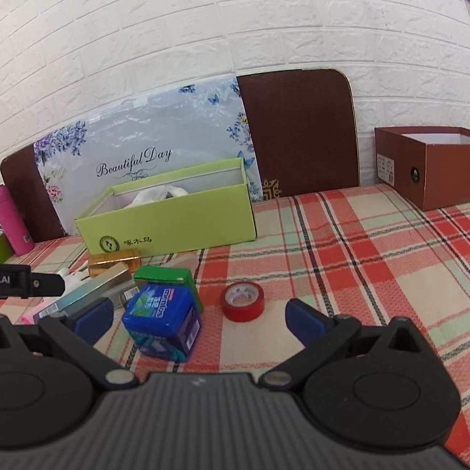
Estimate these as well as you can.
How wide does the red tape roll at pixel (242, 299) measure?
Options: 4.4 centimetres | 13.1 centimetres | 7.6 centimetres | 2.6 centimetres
4.4 centimetres
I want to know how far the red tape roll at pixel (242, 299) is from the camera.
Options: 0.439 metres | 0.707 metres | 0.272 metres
0.272 metres
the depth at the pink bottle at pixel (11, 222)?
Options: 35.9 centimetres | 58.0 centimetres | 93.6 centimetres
58.0 centimetres
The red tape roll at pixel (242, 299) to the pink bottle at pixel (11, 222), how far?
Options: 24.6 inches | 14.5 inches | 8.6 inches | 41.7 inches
24.6 inches
